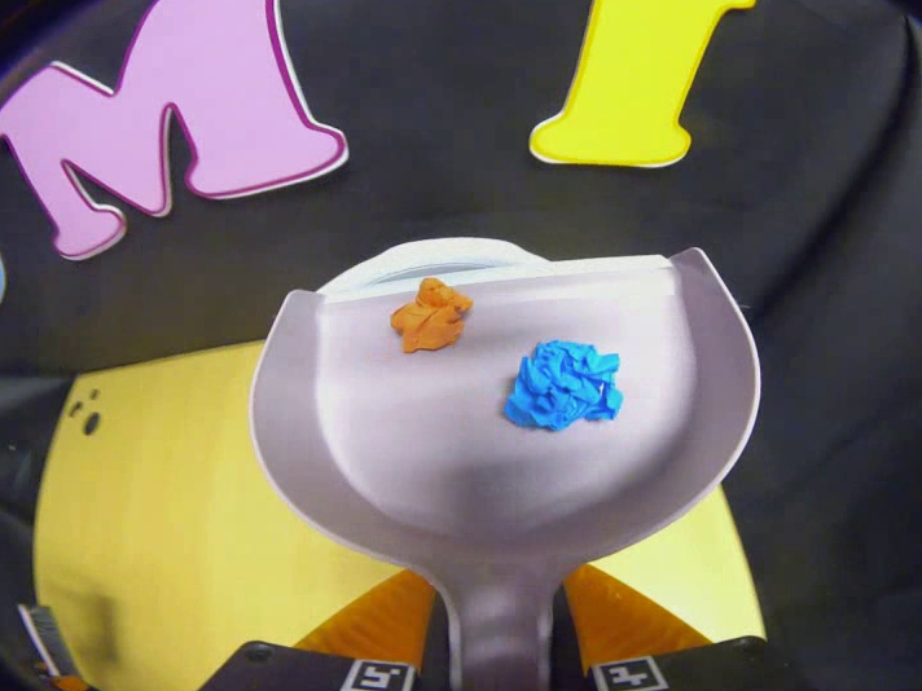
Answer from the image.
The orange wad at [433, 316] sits 7.6 inches from the camera.
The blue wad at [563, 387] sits 6.7 inches from the camera.
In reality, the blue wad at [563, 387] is 1.8 inches wide.
